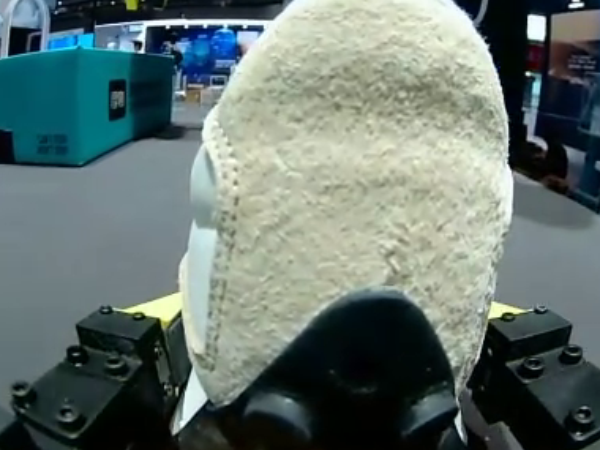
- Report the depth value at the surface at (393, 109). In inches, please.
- 2.1 in
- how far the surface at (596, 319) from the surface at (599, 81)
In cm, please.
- 252.9 cm
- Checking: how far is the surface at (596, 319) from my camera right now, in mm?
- 129 mm
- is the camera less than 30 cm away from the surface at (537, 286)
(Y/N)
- Y
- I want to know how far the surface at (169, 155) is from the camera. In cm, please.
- 40.5 cm
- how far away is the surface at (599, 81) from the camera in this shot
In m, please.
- 1.458 m
